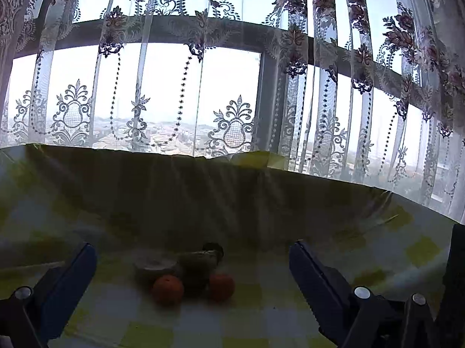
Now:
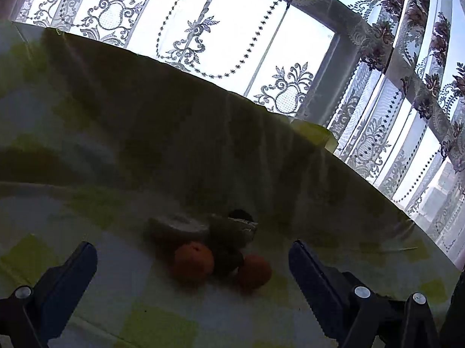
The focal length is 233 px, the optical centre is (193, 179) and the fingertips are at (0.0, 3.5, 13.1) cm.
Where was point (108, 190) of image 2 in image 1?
[106, 255]
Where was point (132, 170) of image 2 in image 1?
[121, 236]
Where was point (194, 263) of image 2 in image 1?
[164, 289]
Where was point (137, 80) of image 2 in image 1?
[103, 168]
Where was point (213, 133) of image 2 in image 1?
[170, 191]
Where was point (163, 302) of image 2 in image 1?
[151, 319]
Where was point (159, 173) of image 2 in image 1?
[141, 232]
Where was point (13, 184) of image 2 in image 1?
[37, 266]
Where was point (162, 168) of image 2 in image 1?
[142, 228]
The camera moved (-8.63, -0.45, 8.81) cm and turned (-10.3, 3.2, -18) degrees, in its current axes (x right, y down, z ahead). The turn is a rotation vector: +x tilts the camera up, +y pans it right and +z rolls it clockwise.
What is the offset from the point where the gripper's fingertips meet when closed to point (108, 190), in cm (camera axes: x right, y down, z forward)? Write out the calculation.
Same point in image 1: (106, 255)
Lens distortion: too large to triangulate
Depth by eye ≈ 27.9 cm
Right of the camera ≈ -10.7 cm
Down from the camera ≈ 1.5 cm
Offset = (right, down, depth) - fingertips = (-10.7, 1.5, 27.9) - (0.0, 3.5, 13.1) = (-10.7, -2.0, 14.8) cm
Between the fingers? no
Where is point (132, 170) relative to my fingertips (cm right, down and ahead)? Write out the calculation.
Same point in image 1: (121, 236)
Lens distortion: too large to triangulate
Depth by eye ≈ 31.1 cm
Right of the camera ≈ -8.3 cm
Down from the camera ≈ -1.3 cm
Offset = (right, down, depth) - fingertips = (-8.3, -1.3, 31.1) - (0.0, 3.5, 13.1) = (-8.3, -4.8, 18.0) cm
Between the fingers? no
